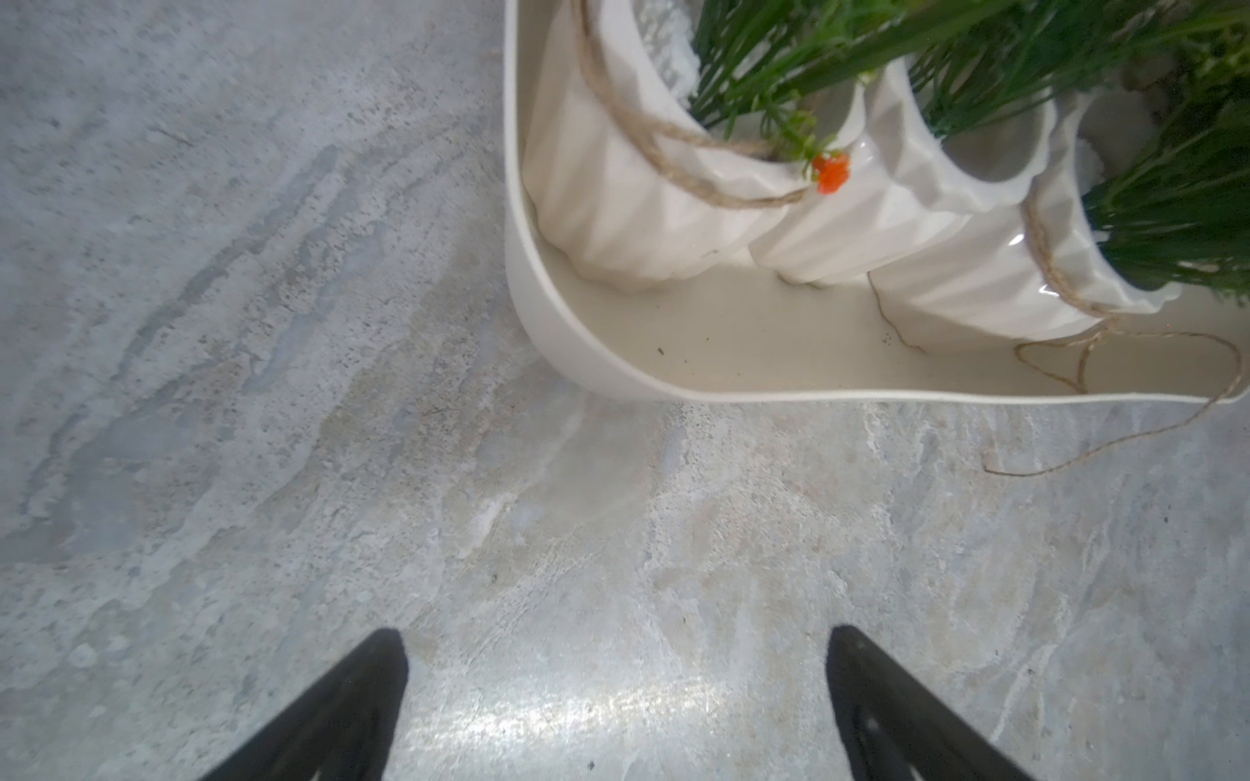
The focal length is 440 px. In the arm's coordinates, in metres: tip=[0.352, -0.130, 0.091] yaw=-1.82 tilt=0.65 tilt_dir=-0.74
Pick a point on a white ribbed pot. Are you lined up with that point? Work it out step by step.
White ribbed pot: pixel (922, 183)
Where the gripper would land if lowered straight down: (550, 558)
Offset right in the image ≈ 0.101 m
Offset up in the image ≈ 0.117 m
Image right, in the arm's axes = (cos(yaw), sin(yaw)) = (cos(-1.82), sin(-1.82)) = (-0.247, -0.969)
Image up, in the arm's axes = (-sin(yaw), cos(yaw)) = (0.969, -0.247)
Move = offset right × image right + offset up × image up = 0.101 × (-0.247, -0.969) + 0.117 × (0.969, -0.247) = (0.088, -0.127) m
New position = tip + move = (0.352, -0.130) + (0.088, -0.127) = (0.440, -0.257) m
Distance to move = √(0.088² + (-0.127)²) = 0.155 m
Lined up (within 0.02 m)? 0.155 ≥ 0.02, so no
